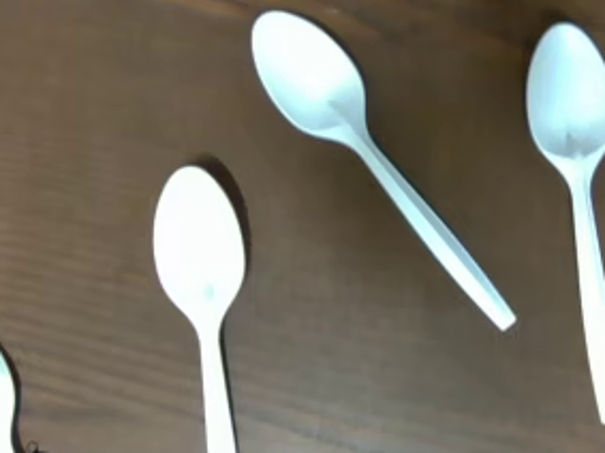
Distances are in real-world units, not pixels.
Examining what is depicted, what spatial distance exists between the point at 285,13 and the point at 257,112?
44mm

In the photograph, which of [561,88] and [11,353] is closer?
[561,88]

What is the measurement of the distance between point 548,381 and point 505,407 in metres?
0.021

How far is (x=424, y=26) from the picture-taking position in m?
0.313

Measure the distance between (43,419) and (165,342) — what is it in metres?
0.061

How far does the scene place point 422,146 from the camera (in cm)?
30.3

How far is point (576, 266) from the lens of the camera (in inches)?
11.23

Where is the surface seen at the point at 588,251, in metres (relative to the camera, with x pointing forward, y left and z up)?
(0.284, -0.123, -0.010)

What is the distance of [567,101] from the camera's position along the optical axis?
28.6cm

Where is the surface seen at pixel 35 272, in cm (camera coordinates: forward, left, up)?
(32.1, 11.6, -2.0)

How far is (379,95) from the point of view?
0.310 m

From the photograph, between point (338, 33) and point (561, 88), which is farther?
point (338, 33)

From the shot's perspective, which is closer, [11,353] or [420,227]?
[420,227]

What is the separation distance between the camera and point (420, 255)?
0.971 feet

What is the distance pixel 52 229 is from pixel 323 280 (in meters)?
0.123

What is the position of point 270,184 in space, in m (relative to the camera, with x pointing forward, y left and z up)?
(0.311, 0.013, 0.018)

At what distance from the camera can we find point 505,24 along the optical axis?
1.007ft

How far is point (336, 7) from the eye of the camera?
32.0cm

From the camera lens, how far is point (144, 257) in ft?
1.031

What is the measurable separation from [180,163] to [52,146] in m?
0.059
